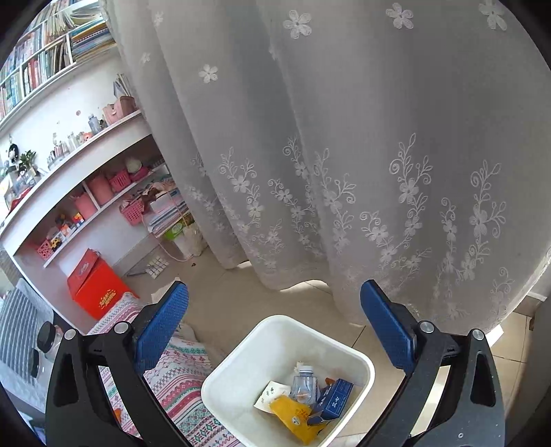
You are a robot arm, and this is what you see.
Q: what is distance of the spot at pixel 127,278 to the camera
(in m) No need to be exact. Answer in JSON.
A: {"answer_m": 1.03}
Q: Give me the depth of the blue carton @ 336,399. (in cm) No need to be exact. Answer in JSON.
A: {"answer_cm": 31}
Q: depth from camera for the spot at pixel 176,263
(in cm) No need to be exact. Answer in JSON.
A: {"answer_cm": 103}
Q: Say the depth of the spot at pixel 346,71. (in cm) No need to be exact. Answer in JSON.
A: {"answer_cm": 18}
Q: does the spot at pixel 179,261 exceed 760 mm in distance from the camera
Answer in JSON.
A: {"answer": true}
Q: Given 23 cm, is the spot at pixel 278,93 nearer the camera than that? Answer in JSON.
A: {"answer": false}
